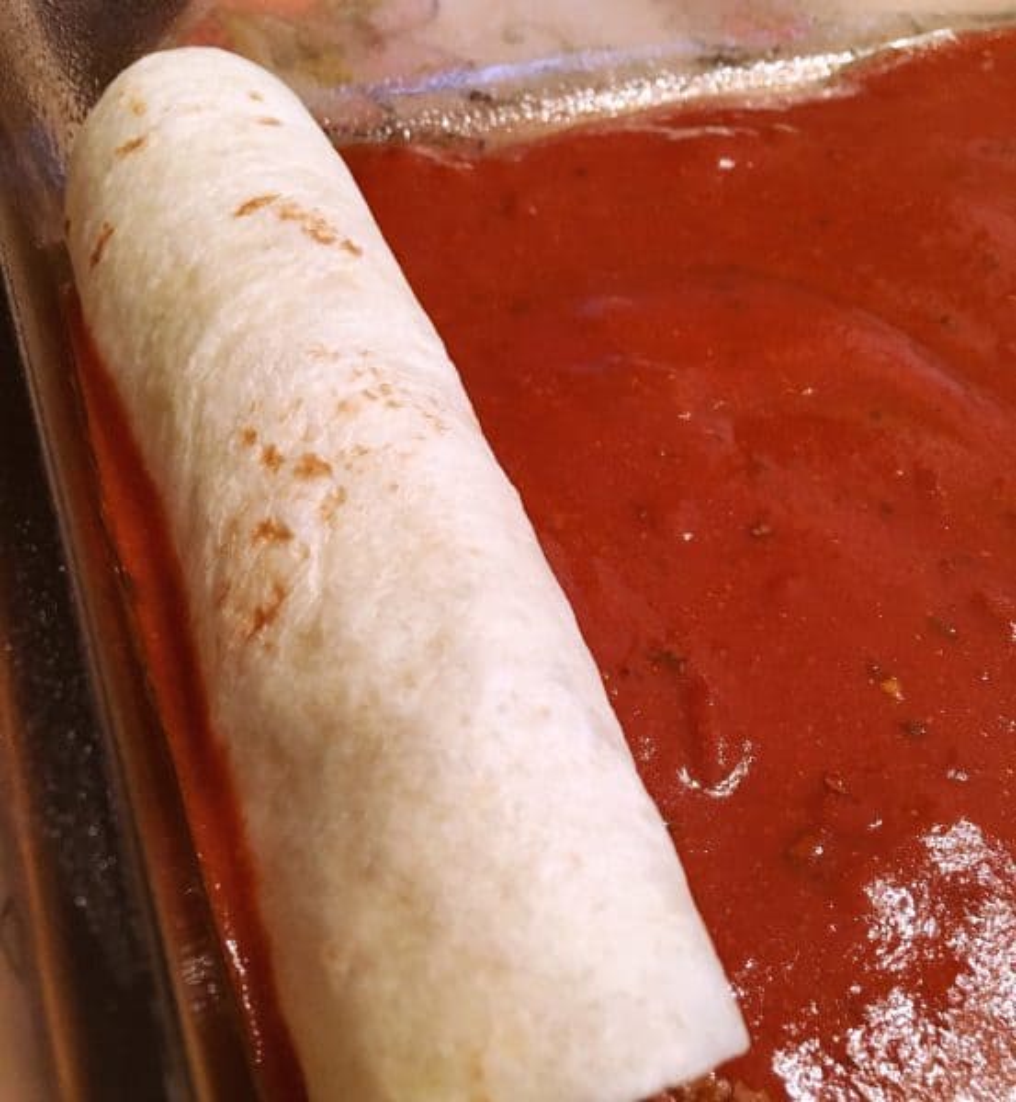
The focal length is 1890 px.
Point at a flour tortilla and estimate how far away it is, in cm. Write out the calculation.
Position in the image: (377, 630)
Edge pixels: (149, 57), (568, 1101)
Size in the image = √((568 - 149)² + (1101 - 57)²) = 1125 px
Actual size ≈ 14.5 cm
Distance from the camera = focal length × actual size / size in the image = 1890 × 14.5 / 1125 = 24.4 cm
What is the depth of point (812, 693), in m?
0.28
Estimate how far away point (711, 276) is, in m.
0.35
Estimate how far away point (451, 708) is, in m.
0.23
